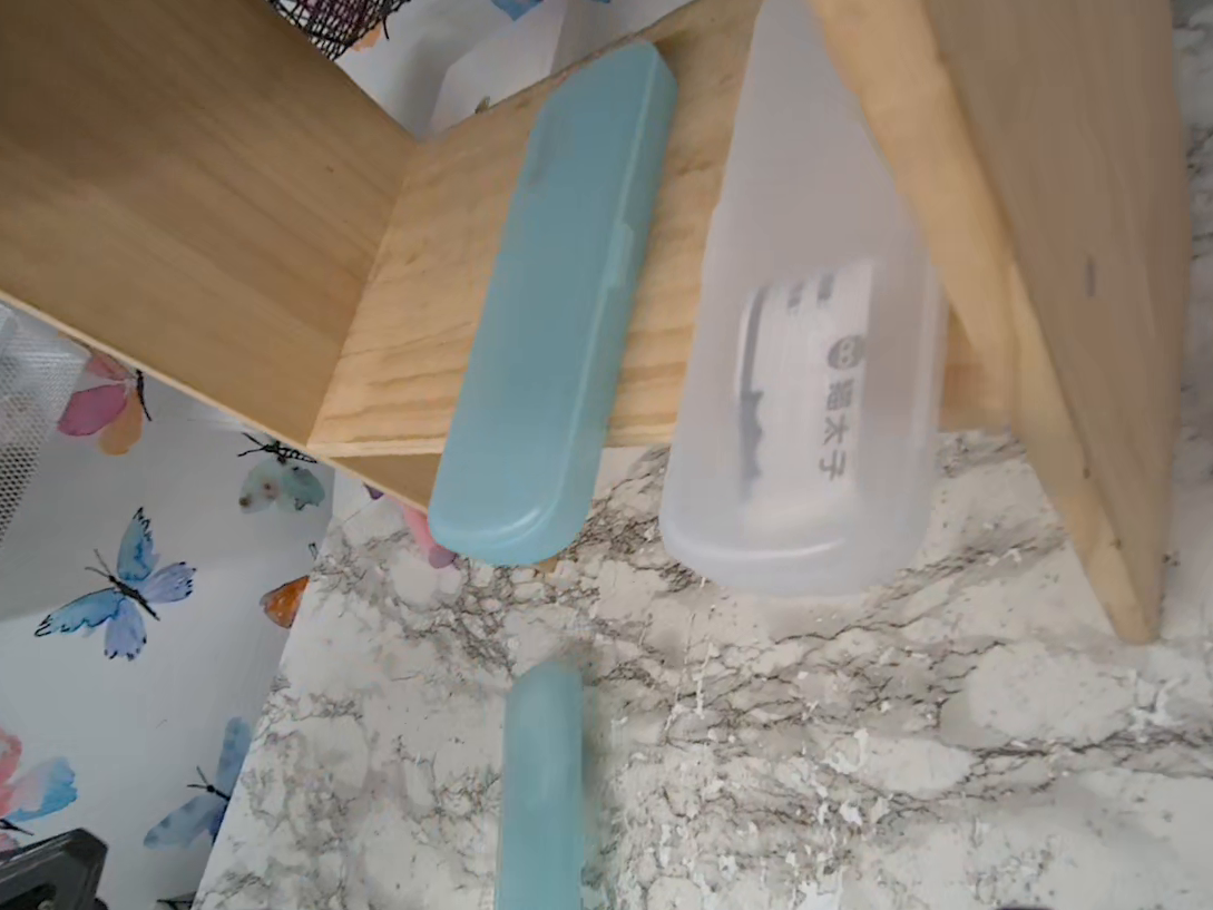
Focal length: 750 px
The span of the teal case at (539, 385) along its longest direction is 23 cm.
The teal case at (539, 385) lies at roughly 28 cm from the camera.
